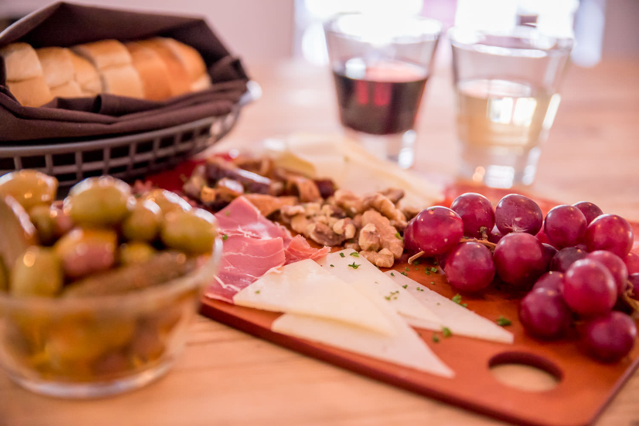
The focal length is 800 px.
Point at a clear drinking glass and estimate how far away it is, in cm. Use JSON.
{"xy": [505, 100], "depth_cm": 50.1}
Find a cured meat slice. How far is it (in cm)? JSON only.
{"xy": [245, 264], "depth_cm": 37.7}
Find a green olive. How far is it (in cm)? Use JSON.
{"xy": [99, 201], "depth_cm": 30.0}
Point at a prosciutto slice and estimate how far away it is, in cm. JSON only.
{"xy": [253, 249], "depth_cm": 38.4}
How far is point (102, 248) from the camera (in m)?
0.289
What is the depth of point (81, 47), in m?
0.447
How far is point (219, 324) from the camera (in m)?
0.352
